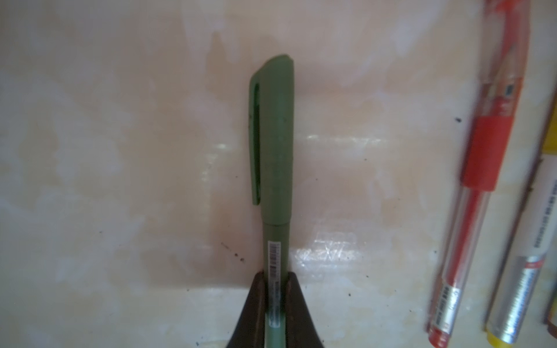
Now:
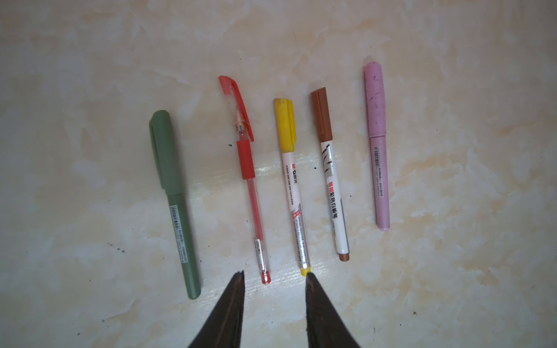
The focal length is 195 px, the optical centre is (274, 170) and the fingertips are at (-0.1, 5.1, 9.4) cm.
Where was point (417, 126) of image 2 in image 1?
out of view
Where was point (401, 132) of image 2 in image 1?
out of view
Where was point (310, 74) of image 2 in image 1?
out of view
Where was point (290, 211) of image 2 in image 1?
[516, 253]
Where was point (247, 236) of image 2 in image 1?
[427, 273]
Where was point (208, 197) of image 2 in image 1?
[391, 203]
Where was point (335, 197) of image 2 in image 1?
out of view
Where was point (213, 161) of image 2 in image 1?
[414, 142]
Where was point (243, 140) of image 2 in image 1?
[500, 117]
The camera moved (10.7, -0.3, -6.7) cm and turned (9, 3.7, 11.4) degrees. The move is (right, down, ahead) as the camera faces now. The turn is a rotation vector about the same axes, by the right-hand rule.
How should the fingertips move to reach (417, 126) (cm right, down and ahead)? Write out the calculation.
Same point in image 1: out of view, so can't triangulate
Estimated depth ≈ 18.4 cm
Right of the camera ≈ 13.5 cm
Down from the camera ≈ -3.8 cm
From the fingertips = (right, down, depth) - fingertips = (13.5, -3.8, 18.4) - (-0.1, 5.1, 9.4) = (13.6, -8.9, 9.0) cm
Between the fingers? no
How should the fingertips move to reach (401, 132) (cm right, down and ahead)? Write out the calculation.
Same point in image 1: out of view, so can't triangulate
Estimated depth ≈ 18.2 cm
Right of the camera ≈ 11.9 cm
Down from the camera ≈ -3.3 cm
From the fingertips = (right, down, depth) - fingertips = (11.9, -3.3, 18.2) - (-0.1, 5.1, 9.4) = (12.0, -8.4, 8.8) cm
Between the fingers? no
